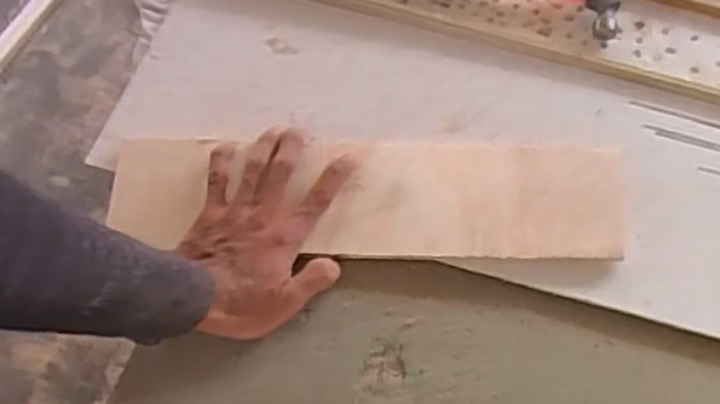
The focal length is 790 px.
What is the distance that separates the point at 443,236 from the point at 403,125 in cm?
12.1

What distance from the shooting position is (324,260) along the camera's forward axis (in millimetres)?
625

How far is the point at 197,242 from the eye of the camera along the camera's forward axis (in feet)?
2.079

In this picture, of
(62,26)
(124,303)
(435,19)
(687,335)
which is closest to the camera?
(124,303)

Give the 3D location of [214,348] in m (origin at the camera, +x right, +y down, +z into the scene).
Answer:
(-0.106, 0.111, 0.614)

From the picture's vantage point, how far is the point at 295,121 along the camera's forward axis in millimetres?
718

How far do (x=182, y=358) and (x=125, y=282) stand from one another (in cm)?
11.2

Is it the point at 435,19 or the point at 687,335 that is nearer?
the point at 687,335

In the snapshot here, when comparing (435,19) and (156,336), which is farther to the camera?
(435,19)

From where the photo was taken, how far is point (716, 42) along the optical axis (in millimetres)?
706

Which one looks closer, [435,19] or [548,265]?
[548,265]

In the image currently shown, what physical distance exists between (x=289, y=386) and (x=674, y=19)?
483 millimetres

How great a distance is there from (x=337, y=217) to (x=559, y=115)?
0.707ft

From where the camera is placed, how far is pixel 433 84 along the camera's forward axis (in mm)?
711

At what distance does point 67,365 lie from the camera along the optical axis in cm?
142.6

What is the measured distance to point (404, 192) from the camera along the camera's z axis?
650mm

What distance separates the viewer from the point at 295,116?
72.0 cm

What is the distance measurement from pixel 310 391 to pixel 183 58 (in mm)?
324

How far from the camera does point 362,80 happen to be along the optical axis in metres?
0.727

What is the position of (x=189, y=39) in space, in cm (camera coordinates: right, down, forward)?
(-14.7, -14.4, 74.7)

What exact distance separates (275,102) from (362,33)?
4.06 inches

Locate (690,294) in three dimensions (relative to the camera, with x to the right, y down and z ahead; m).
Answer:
(0.267, 0.074, 0.602)

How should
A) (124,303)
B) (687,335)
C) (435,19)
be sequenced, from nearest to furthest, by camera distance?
(124,303), (687,335), (435,19)
